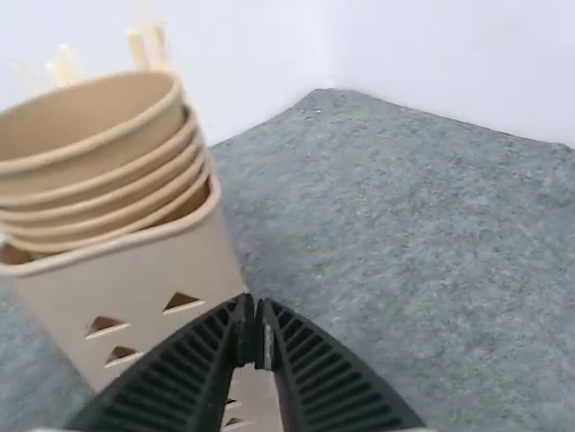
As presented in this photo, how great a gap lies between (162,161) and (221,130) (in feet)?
1.406

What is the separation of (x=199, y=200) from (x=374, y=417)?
84 mm

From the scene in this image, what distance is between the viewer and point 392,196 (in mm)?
342

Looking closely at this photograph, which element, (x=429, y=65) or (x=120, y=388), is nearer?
(x=120, y=388)

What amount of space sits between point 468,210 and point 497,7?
196mm

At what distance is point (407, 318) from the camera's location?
0.262 metres

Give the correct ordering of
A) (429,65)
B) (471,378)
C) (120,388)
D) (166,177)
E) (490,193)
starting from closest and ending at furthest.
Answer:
(120,388)
(166,177)
(471,378)
(490,193)
(429,65)

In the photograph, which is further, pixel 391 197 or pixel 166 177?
pixel 391 197

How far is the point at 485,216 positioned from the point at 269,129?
23.3 centimetres

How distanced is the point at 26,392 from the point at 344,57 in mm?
478

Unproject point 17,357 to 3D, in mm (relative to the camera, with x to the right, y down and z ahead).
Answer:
(-183, 96, 303)

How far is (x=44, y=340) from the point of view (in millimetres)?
310

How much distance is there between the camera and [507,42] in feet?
1.291

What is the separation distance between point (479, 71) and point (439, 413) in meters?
0.321

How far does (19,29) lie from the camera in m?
0.398

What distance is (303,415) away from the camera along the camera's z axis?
0.277 ft

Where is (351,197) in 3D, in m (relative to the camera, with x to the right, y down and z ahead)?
(0.049, -0.015, 0.351)

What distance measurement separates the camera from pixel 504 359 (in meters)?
0.233

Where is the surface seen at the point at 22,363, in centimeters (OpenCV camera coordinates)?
(-17.7, 9.8, 29.9)

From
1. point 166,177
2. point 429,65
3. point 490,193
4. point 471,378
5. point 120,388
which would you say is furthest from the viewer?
point 429,65

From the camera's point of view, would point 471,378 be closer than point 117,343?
No

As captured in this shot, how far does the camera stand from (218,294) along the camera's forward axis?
5.71 inches

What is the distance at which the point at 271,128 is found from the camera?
1.517 feet
